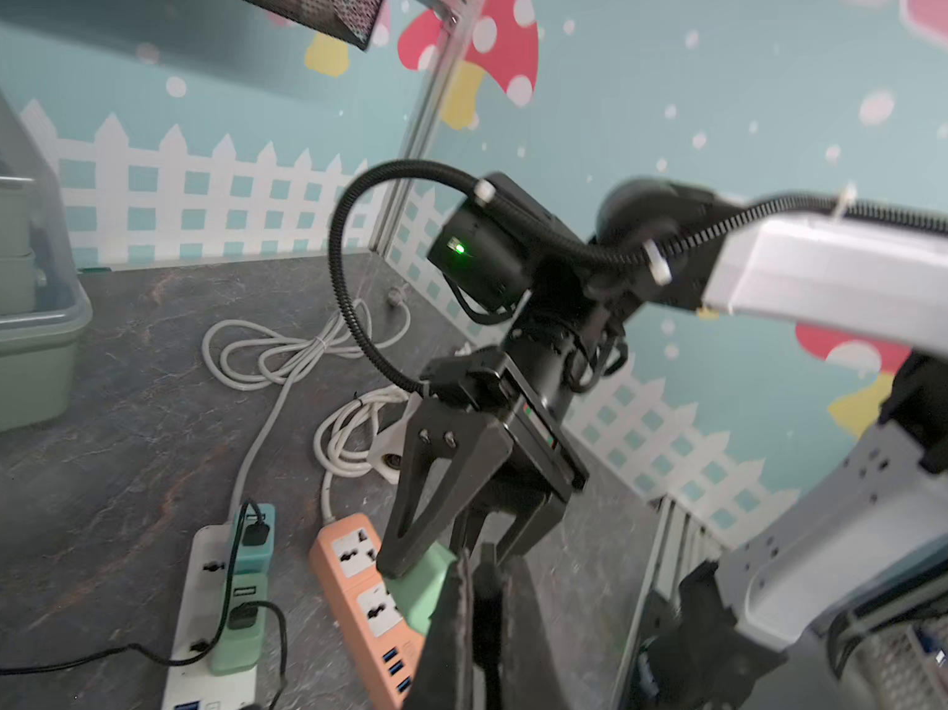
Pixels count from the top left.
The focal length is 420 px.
> In the picture from the camera on the wrist, what's the up/down difference between the white power strip and the gripper's direction line? Give it in inches. No need to be exact.
down by 8
> In the picture from the camera on the wrist, what's the up/down difference between the green charger block located at (236, 652) and the gripper's direction line? Give it in inches. No need to be exact.
down by 7
> is the gripper right of the green charger block located at (236, 652)
Answer yes or no.
Yes.
